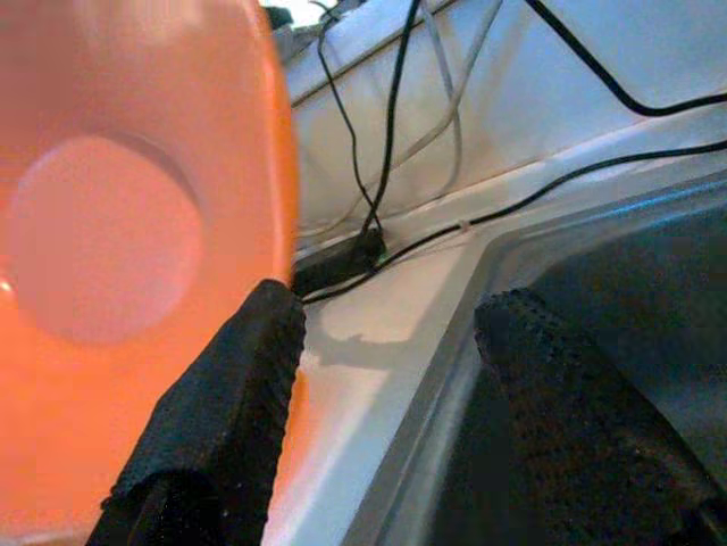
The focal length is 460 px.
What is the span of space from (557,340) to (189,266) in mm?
161

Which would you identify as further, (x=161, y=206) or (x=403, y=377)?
(x=403, y=377)

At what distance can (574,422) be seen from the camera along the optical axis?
6.9 centimetres

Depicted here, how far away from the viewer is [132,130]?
0.652 feet

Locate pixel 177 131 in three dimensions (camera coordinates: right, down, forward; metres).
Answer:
(-0.077, -0.056, 0.186)

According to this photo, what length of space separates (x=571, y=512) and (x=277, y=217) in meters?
0.102

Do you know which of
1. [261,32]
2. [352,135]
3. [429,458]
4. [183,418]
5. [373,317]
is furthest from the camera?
[352,135]

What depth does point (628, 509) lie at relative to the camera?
6.0 cm

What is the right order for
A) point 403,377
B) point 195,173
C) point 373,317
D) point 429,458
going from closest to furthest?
point 195,173 → point 429,458 → point 403,377 → point 373,317

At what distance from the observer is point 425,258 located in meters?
0.486

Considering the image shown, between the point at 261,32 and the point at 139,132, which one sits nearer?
the point at 261,32

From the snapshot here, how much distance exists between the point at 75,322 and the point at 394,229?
39.3 centimetres

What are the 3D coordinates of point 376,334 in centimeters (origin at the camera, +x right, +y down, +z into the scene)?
(1.1, 5.9, 39.5)

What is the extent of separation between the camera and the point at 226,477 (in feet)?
0.197

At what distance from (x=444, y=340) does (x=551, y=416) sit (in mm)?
256

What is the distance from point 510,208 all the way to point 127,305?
379 mm

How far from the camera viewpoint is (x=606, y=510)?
0.063 m

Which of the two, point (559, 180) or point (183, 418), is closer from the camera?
point (183, 418)

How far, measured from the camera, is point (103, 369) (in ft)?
0.621

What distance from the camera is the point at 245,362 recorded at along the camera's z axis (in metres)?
0.072

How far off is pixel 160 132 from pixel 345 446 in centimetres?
20.3

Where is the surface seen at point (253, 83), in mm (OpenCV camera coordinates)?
(-35, -58, 143)

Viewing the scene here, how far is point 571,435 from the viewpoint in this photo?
0.228 feet
